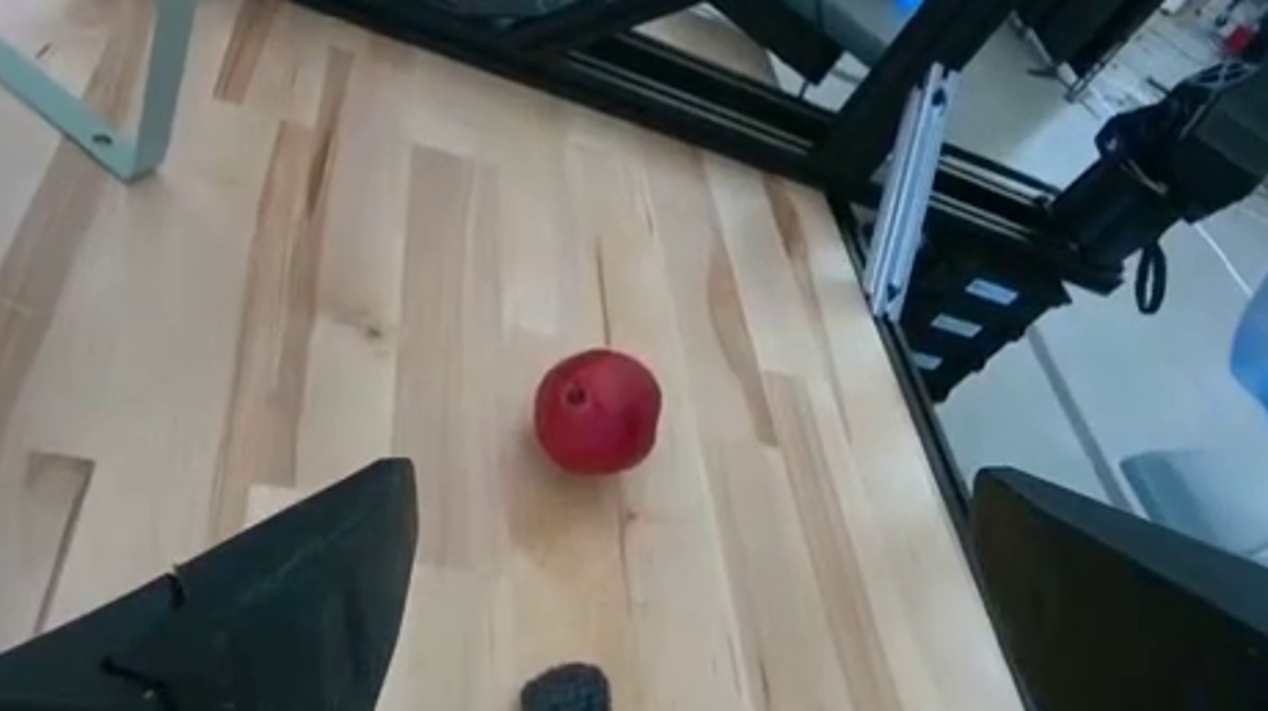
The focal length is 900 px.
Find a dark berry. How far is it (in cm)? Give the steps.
Position in the image: (563, 698)
Edges: (522, 702), (610, 702)
Span in the image = 610 - 522 = 88 px
Real span ≈ 2.6 cm
Depth = focal length × real span / span in the image = 900 × 2.6 / 88 = 26.6 cm
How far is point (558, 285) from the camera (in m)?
0.406
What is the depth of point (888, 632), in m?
0.365
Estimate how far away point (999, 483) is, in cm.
10.3
